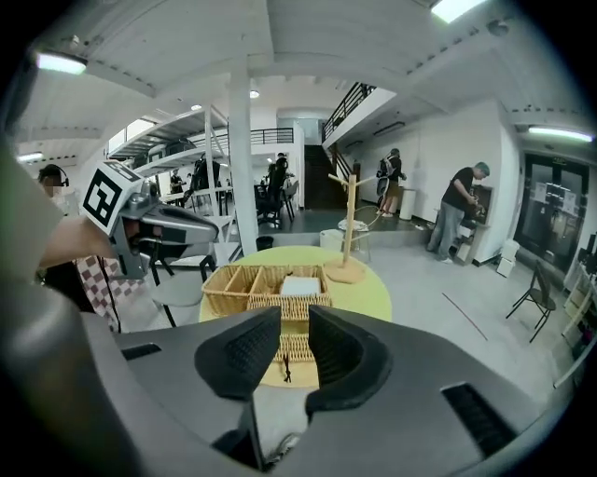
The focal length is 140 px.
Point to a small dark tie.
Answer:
(286, 362)

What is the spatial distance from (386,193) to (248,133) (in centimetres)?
308.5

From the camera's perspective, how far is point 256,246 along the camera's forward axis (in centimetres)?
199.1

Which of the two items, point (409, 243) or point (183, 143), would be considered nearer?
point (183, 143)

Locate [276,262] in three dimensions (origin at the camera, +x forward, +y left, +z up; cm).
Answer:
(59.9, 8.7, -11.3)

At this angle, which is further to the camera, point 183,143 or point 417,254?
point 417,254

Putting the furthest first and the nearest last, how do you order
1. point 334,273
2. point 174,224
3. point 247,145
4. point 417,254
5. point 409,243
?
point 409,243
point 417,254
point 247,145
point 334,273
point 174,224

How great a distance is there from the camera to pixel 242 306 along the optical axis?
0.970 feet

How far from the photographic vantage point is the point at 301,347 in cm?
23.0

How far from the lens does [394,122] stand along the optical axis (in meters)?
2.674

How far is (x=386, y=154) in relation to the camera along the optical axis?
351.3cm

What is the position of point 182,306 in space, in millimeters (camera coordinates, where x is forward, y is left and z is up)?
(644, 674, -419)

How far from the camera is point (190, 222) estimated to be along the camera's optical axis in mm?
179

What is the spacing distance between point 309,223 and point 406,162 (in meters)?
3.082

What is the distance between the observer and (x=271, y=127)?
5.666m

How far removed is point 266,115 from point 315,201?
539.9 cm

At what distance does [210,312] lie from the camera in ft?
1.082

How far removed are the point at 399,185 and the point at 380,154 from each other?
1439 mm
